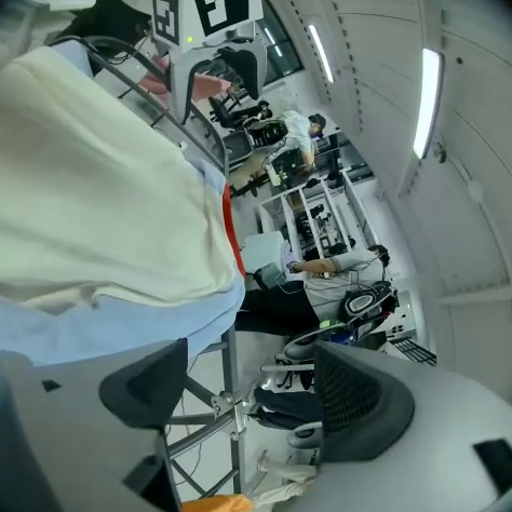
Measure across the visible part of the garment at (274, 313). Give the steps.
Physical span ≈ 36.7 cm
Opposite edges: (269, 288), (279, 334)
Span in the image = √((279 - 269)² + (334 - 288)²) = 47 px
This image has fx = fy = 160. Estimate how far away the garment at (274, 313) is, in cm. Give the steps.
Depth = focal length · physical span / span in the image = 160 · 36.7 / 47 = 124.9 cm
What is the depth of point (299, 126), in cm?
129.0
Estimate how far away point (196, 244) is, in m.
0.269
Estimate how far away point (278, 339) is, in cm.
262.7
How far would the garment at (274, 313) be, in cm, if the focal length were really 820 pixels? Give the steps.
Depth = focal length · physical span / span in the image = 820 · 36.7 / 47 = 640.3 cm
